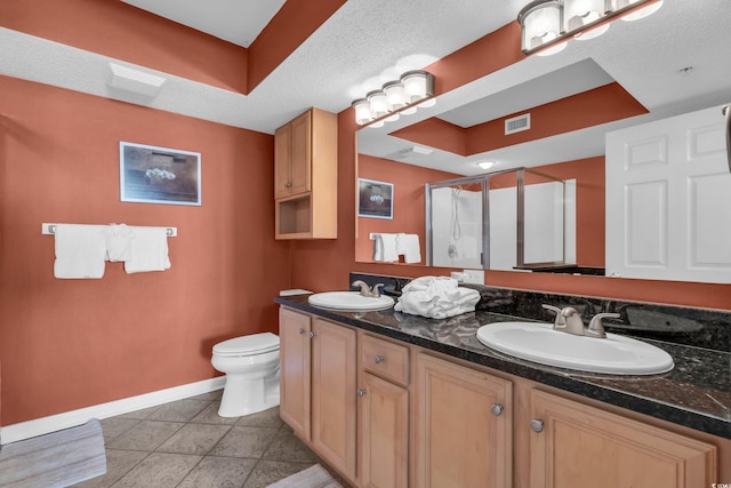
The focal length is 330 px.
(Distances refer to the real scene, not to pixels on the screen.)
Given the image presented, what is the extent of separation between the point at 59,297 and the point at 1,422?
77cm

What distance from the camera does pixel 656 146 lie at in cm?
113

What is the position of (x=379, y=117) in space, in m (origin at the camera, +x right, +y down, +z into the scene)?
(0.09, -0.81, 2.13)

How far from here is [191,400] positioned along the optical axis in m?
2.58

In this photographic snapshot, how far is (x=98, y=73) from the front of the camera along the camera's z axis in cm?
198

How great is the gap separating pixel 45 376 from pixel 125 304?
1.92 feet

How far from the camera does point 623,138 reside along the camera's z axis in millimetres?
1207

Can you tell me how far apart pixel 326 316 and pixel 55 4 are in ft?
6.77

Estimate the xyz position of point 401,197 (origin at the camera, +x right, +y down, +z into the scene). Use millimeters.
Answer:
(223, -291, 2064)

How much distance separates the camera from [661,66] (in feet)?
3.78

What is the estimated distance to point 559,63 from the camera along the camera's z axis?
1411mm

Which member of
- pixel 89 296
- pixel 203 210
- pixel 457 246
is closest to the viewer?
pixel 457 246

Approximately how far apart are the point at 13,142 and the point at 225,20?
59.0 inches

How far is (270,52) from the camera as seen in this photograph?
6.53 feet

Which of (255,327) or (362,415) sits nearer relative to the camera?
(362,415)

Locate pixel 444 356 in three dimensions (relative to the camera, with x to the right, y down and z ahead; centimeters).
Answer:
(27, 39, 115)

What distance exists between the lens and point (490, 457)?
100 cm

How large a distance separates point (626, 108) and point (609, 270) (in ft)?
1.95

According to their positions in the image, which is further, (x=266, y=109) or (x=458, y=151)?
(x=266, y=109)

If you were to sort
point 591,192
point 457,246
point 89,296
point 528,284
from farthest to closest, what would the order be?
point 89,296 → point 457,246 → point 528,284 → point 591,192

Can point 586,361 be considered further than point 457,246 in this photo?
No

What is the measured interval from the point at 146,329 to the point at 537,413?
2636 mm

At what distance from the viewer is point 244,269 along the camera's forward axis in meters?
2.96
